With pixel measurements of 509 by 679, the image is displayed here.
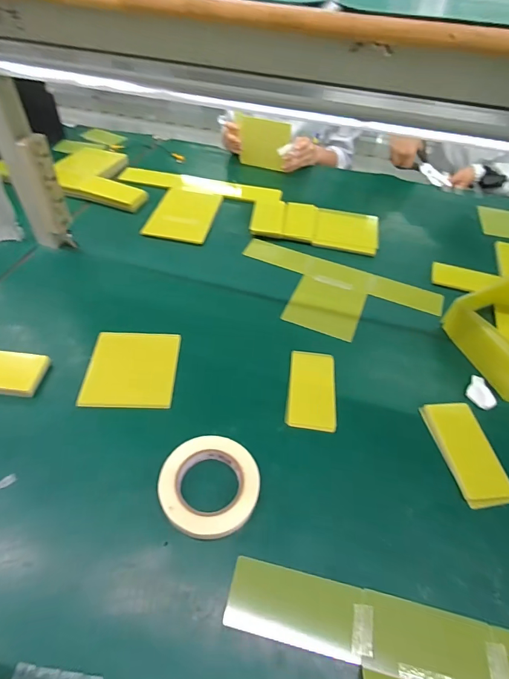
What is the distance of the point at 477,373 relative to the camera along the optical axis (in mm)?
634

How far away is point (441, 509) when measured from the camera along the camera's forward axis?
487 mm

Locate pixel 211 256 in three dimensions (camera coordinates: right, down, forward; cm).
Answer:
(-9.0, -17.4, 80.3)

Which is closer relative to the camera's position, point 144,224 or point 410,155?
point 144,224

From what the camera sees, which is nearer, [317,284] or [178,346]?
[178,346]

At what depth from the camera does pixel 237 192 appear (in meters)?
0.969

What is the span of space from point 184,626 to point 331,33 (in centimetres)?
57.3

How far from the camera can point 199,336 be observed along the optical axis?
70.1 cm

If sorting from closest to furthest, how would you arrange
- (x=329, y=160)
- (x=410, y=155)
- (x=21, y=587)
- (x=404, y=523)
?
(x=21, y=587), (x=404, y=523), (x=410, y=155), (x=329, y=160)

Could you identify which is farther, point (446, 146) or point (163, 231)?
point (446, 146)

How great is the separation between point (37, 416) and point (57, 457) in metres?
0.071

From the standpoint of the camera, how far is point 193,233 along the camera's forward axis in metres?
0.843

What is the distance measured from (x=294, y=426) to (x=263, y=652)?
258 mm

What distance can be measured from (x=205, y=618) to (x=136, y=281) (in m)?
0.564

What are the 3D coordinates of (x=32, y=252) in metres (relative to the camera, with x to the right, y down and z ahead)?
(-0.446, -0.175, 0.763)

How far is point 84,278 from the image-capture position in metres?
0.735

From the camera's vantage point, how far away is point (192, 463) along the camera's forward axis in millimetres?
492

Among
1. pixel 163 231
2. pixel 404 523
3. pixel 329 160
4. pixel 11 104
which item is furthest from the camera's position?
pixel 329 160

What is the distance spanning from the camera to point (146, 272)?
757 millimetres

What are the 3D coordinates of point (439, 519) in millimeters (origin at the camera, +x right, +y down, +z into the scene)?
(233, 226, 478)

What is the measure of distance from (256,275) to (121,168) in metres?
0.526

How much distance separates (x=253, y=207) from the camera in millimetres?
905

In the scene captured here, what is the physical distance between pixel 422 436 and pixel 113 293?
591 millimetres
